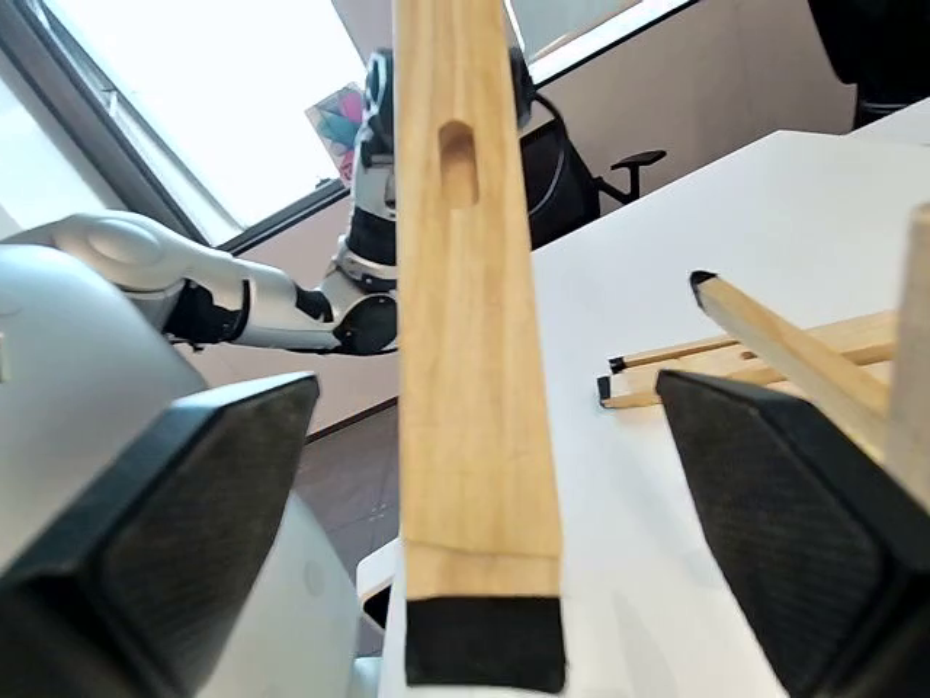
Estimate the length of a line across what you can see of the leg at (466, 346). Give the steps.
True size ≈ 2.9 cm
Opposite edges: (400, 349), (539, 344)
Size in pixels = √((539 − 400)² + (349 − 344)²) = 139 px
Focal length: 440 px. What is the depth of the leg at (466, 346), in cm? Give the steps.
Depth = focal length × true size / size in pixels = 440 × 2.9 / 139 = 9.2 cm
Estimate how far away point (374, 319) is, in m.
0.430
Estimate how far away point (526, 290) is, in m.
0.096
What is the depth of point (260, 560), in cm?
7.6
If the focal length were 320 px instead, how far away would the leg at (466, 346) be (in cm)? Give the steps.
Depth = focal length × true size / size in pixels = 320 × 2.9 / 139 = 6.7 cm
